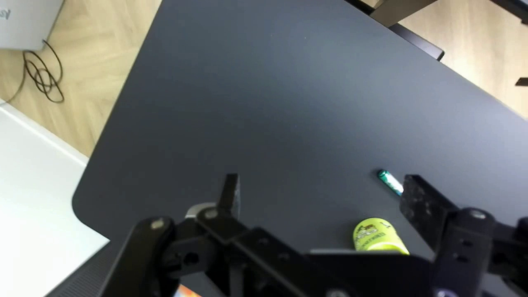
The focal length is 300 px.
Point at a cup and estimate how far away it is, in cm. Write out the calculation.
Position in the image: (377, 235)
Opposite edges: (352, 233), (399, 236)
Size in pixels = √((399 − 352)² + (236 − 233)²) = 47 px
Physical size ≈ 9.0 cm
Distance = focal length × physical size ÷ size in pixels = 300 × 9.0 ÷ 47 = 57.4 cm
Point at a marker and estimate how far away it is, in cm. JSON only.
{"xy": [391, 181], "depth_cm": 57.3}
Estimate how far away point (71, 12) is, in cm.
132.9
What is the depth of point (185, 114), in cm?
62.0
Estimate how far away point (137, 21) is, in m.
1.298
